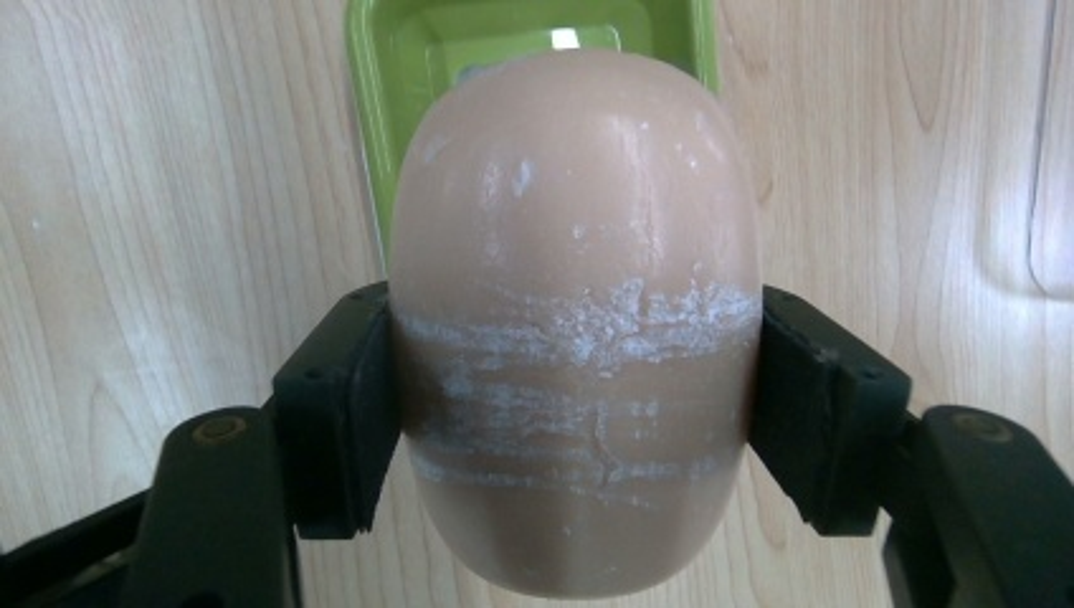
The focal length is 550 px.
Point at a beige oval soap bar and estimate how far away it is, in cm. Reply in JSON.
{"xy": [576, 282], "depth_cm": 6.4}
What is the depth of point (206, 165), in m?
0.16
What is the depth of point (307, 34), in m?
0.16
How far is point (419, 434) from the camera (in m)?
0.08
